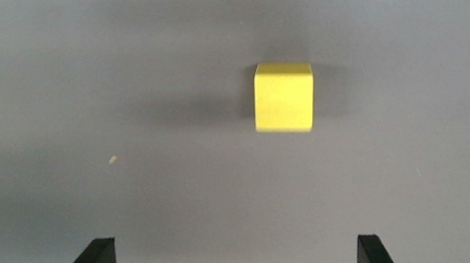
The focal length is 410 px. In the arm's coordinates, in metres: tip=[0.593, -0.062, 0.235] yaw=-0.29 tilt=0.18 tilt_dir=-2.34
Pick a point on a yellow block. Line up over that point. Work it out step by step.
Yellow block: at (284, 85)
Spot straight below the gripper: (267, 104)
Error right in the image ≈ 0.014 m
Error up in the image ≈ 0.017 m
Image right, in the arm's axes = (cos(yaw), sin(yaw)) = (cos(-0.29), sin(-0.29)) = (0.958, -0.286)
Image up, in the arm's axes = (-sin(yaw), cos(yaw)) = (0.286, 0.958)
Move = error right × image right + error up × image up = 0.014 × (0.958, -0.286) + 0.017 × (0.286, 0.958) = (0.018, 0.012) m
New position = tip + move = (0.593, -0.062) + (0.018, 0.012) = (0.611, -0.050) m
Length of the move = √(0.018² + 0.012²) = 0.022 m
Lined up before moving (within 0.02 m)? 0.022 ≥ 0.02, so no
